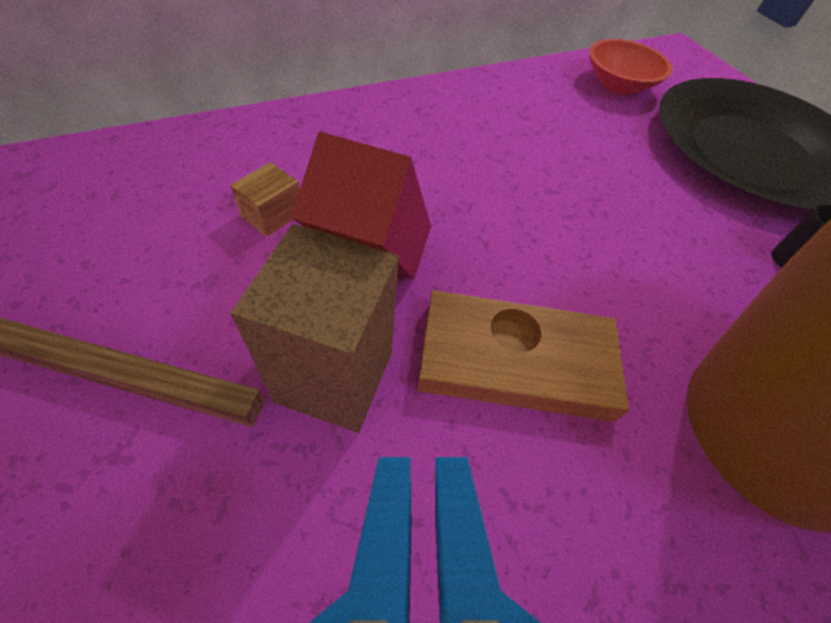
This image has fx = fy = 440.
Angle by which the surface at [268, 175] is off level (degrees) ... 0
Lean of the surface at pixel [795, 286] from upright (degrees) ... 5
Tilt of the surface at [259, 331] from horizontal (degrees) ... 90
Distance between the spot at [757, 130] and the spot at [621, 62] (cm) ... 16
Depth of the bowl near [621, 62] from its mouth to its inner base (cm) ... 3
